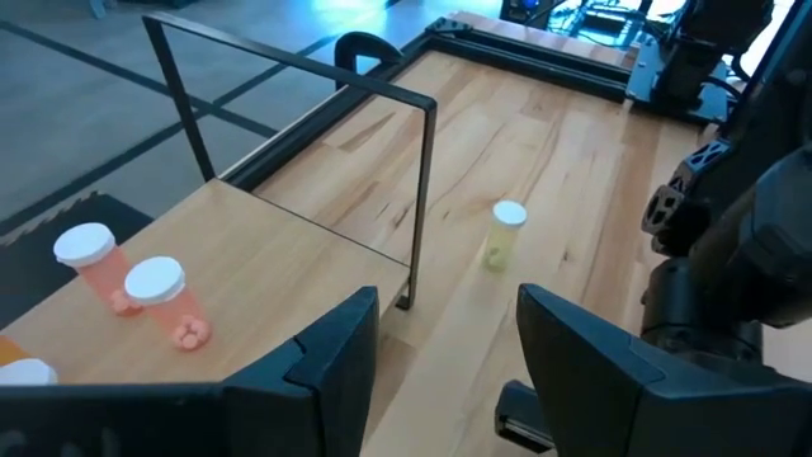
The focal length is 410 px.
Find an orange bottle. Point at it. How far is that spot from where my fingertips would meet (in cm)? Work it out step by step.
Where the fingertips would meet: at (448, 304), depth ≈ 11.0 cm
Orange bottle: at (85, 249), depth ≈ 21.9 cm
Forward = object depth - fingertip depth = 21.9 - 11.0 = 10.9 cm
Right of the fingertips ≈ -18.5 cm
Down from the fingertips ≈ -1.0 cm
Total distance = sqrt(forward^2 + right^2 + down^2) = sqrt(10.9^2 + (-18.5)^2 + (-1.0)^2) = 21.5 cm
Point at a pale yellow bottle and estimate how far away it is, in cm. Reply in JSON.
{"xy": [509, 221], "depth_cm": 31.7}
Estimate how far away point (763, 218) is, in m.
0.17
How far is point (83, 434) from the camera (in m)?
0.04
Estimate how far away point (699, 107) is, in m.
0.54
